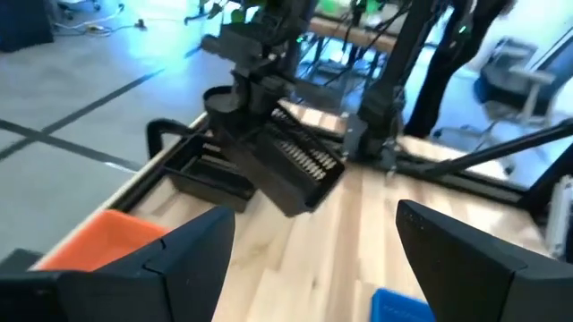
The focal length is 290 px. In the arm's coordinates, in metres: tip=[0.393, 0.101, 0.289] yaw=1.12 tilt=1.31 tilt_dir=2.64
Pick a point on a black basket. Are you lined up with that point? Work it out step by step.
Black basket: pixel (283, 159)
Going straight down, the gripper lands: below the image
Error right in the image ≈ 0.006 m
Error up in the image ≈ 0.234 m
Image right, in the arm's axes = (cos(yaw), sin(yaw)) = (cos(1.12), sin(1.12)) = (0.436, 0.900)
Image up, in the arm's axes = (-sin(yaw), cos(yaw)) = (-0.900, 0.436)
Move = error right · image right + error up · image up = 0.006 · (0.436, 0.900) + 0.234 · (-0.900, 0.436) = (-0.208, 0.107) m
Goal = tip + move = (0.393, 0.101) + (-0.208, 0.107) = (0.185, 0.208) m
Length of the move = √((-0.208)² + 0.107²) = 0.234 m
Lined up (within 0.02 m)? 0.234 ≥ 0.02, so no
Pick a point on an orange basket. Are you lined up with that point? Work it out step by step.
Orange basket: pixel (116, 233)
Going straight down, the gripper lands: below the image
Error right in the image ≈ -0.187 m
Error up in the image ≈ 0.163 m
Image right, in the arm's axes = (cos(yaw), sin(yaw)) = (cos(1.12), sin(1.12)) = (0.436, 0.900)
Image up, in the arm's axes = (-sin(yaw), cos(yaw)) = (-0.900, 0.436)
Move = error right · image right + error up · image up = -0.187 · (0.436, 0.900) + 0.163 · (-0.900, 0.436) = (-0.228, -0.097) m
Goal = tip + move = (0.393, 0.101) + (-0.228, -0.097) = (0.165, 0.004) m
Length of the move = √((-0.228)² + (-0.097)²) = 0.248 m
Lined up (within 0.02 m)? 0.248 ≥ 0.02, so no
